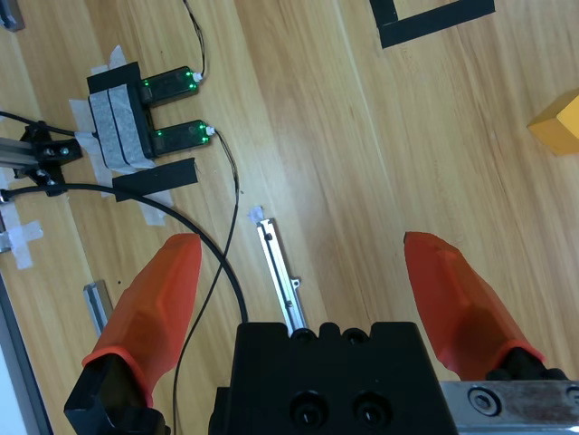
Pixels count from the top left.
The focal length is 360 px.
Given the yellow cube located at (559, 125) and pixel (139, 220), return the one farther from the camera.
[1] the yellow cube located at (559, 125)
[2] pixel (139, 220)
Answer:
[2] pixel (139, 220)
depth from camera for pixel (550, 196)
[1] 0.615 meters
[2] 0.319 meters
Answer:
[2] 0.319 meters
What distance separates pixel (317, 370) from the camera?
[1] 0.154 meters
[2] 0.016 meters
[3] 0.033 meters
[4] 0.072 meters
Answer:
[4] 0.072 meters
What's the depth of pixel (251, 192) in this frame?
[1] 0.172 meters
[2] 0.086 meters
[3] 0.694 meters
[4] 0.346 meters
Answer:
[4] 0.346 meters
